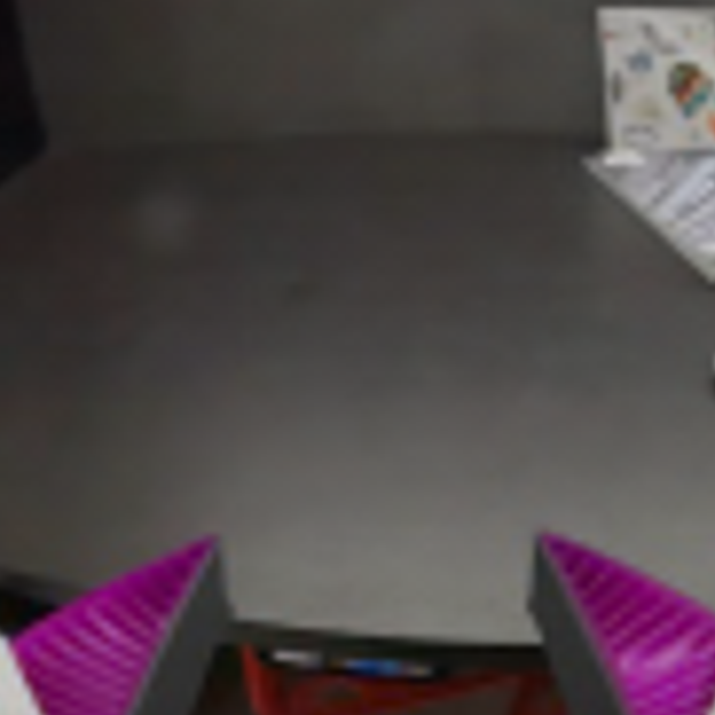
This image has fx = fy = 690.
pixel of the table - (231,349)
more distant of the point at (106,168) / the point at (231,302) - The point at (106,168).
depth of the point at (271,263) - 21 inches.
